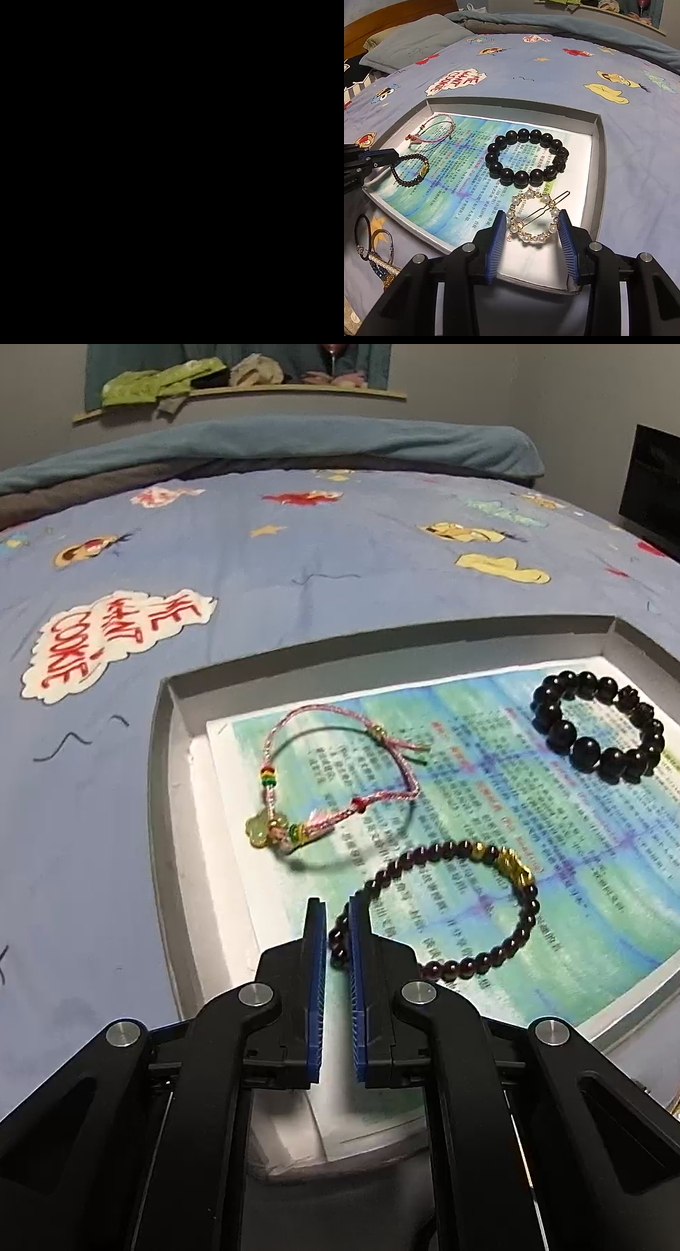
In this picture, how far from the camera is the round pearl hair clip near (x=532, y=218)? 13.9 centimeters
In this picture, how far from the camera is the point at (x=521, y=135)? 20.2 centimeters
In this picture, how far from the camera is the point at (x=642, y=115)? 23.5 centimeters
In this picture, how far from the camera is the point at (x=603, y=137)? 15.0 centimeters
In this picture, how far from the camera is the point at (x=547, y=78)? 34.1 centimeters
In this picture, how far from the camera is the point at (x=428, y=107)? 27.8 centimeters
